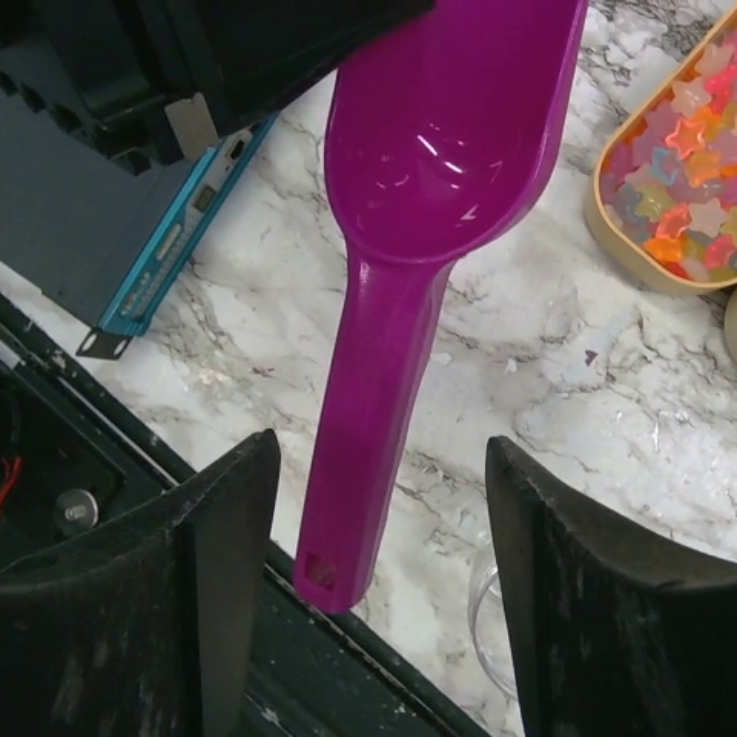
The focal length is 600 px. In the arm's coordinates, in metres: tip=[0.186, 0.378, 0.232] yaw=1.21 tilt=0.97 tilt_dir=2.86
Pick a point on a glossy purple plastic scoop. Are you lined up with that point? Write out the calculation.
Glossy purple plastic scoop: pixel (447, 115)
Where the gripper would land if it went straight down: (389, 449)
Gap right in the image ≈ 0.019 m
Gap up in the image ≈ 0.084 m
Image right, in the arm's axes = (cos(yaw), sin(yaw)) = (cos(1.21), sin(1.21)) = (0.353, 0.936)
Image up, in the arm's axes = (-sin(yaw), cos(yaw)) = (-0.936, 0.353)
Move = gap right × image right + gap up × image up = 0.019 × (0.353, 0.936) + 0.084 × (-0.936, 0.353) = (-0.072, 0.047) m
Target = tip + move = (0.186, 0.378) + (-0.072, 0.047) = (0.114, 0.425) m
Distance to move = √((-0.072)² + 0.047²) = 0.086 m
Lined up (within 0.02 m)? 0.086 ≥ 0.02, so no
